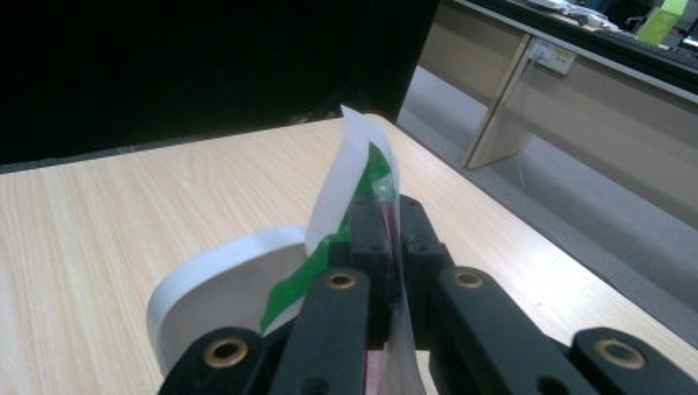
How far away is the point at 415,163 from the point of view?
558 mm

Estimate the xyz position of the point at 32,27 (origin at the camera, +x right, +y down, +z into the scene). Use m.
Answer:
(-0.564, -0.304, 0.635)

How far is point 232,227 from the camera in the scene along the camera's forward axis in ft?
1.231

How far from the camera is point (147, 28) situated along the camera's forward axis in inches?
29.81

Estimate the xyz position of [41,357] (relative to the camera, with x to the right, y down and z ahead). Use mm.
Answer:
(-214, 112, 249)

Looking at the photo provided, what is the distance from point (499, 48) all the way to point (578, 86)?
354mm

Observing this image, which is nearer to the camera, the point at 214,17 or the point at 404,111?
the point at 214,17

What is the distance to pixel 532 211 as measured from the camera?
172.1 centimetres

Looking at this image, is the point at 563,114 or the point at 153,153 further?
the point at 563,114

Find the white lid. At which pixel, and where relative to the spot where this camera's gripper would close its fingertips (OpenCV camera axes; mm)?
(223,288), offset (-54, 26, 15)

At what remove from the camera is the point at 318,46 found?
1108mm

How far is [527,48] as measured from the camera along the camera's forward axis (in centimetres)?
144.2

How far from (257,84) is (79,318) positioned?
2.840 ft

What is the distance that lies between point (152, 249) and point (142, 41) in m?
0.632

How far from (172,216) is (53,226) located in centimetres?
10.0

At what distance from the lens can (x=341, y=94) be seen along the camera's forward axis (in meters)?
1.274

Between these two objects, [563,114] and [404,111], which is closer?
[563,114]

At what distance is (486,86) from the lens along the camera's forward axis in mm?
1633
